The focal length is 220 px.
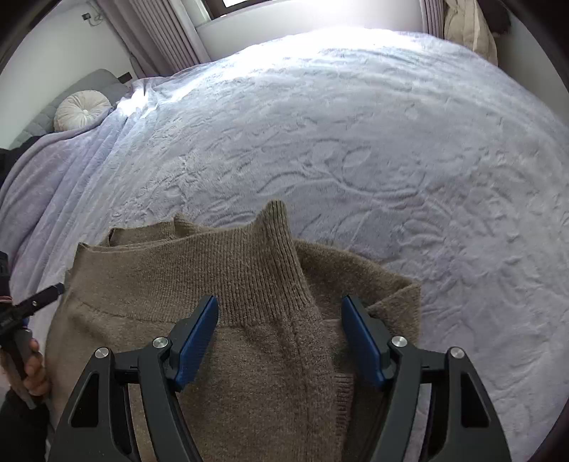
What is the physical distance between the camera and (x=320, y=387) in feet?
0.277

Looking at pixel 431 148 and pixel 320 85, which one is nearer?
pixel 431 148

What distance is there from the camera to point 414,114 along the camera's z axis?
0.551 ft

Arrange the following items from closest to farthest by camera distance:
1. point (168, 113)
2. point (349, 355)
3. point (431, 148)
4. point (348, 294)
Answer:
point (349, 355) → point (348, 294) → point (431, 148) → point (168, 113)

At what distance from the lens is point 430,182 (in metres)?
0.130

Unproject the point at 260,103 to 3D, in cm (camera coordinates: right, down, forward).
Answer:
(-2.9, -21.3, 28.6)

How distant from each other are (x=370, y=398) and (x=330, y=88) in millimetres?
347

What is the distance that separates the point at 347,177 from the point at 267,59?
634 mm

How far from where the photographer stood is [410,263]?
114mm

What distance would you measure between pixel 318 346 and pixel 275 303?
34mm

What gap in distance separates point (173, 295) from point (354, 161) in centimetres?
17.8

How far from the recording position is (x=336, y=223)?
0.146 meters

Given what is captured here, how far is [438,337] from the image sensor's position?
88mm

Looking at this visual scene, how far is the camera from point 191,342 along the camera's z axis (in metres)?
0.077

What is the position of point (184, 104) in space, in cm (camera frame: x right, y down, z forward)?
(-26.0, -37.8, 47.0)

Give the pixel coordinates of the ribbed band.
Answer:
(221,269)

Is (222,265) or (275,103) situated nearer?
(222,265)

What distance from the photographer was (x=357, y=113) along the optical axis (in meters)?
0.198
